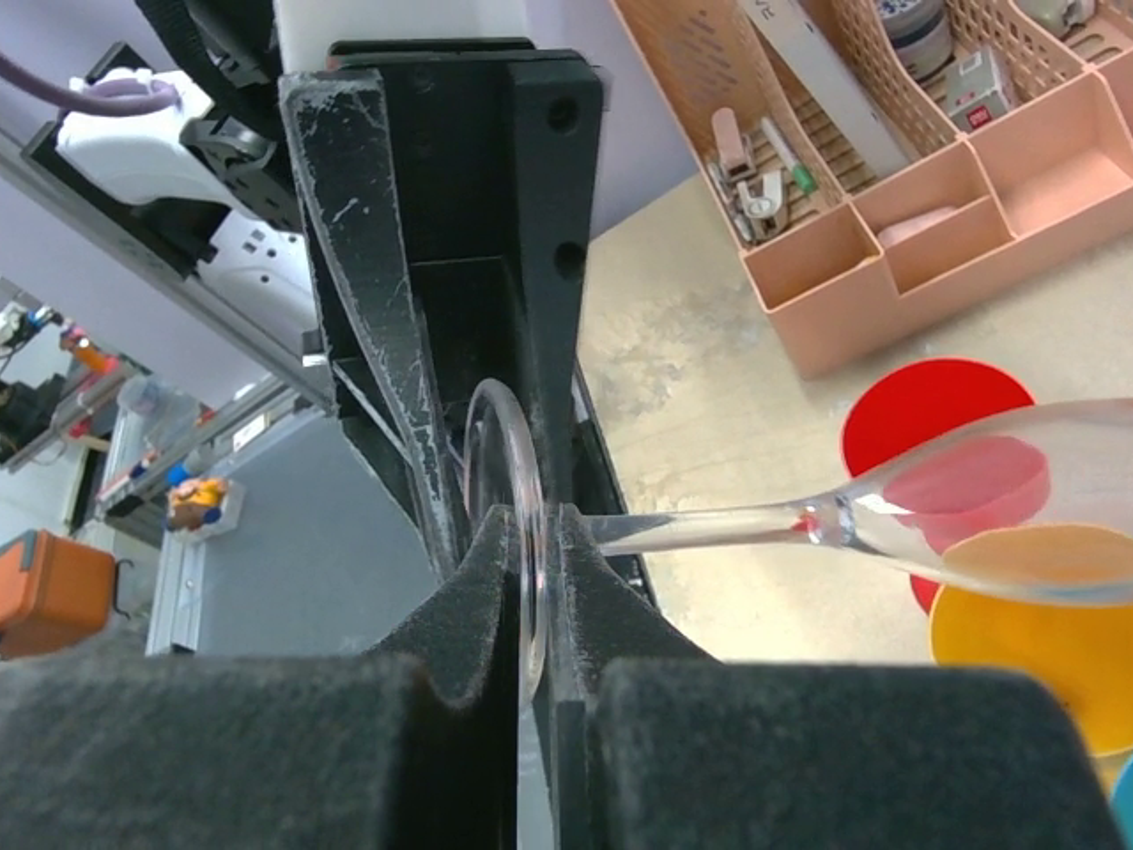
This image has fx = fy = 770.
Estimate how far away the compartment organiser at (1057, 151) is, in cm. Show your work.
Real size ≈ 7.9 cm
Edges: (1032, 103), (1084, 208)
Size in the image = √((1084 − 1032)² + (208 − 103)²) = 117 px
Depth = focal length × real size / size in the image = 770 × 7.9 / 117 = 52.0 cm
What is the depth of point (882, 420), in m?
0.38
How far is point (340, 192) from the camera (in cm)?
16.7
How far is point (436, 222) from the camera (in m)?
0.19
